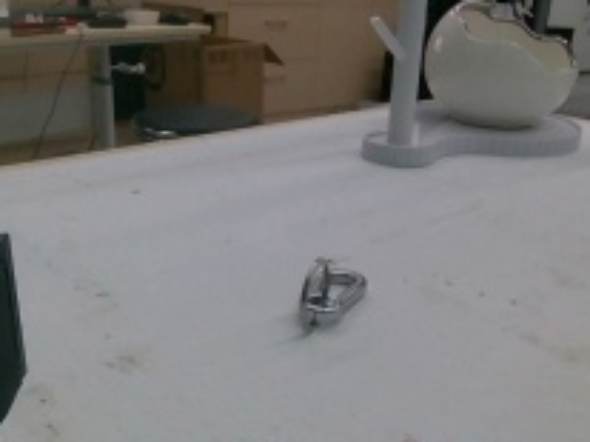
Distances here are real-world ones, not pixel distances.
distance from the spot at [232, 78] to the spot at [571, 78] is roughly one hundred ninety-five centimetres
In this photo, of the spot at [337, 49] and the spot at [180, 275], the more distant one is the spot at [337, 49].
A straight line from the spot at [406, 412] to the spot at [180, 275] would be thirteen centimetres long.
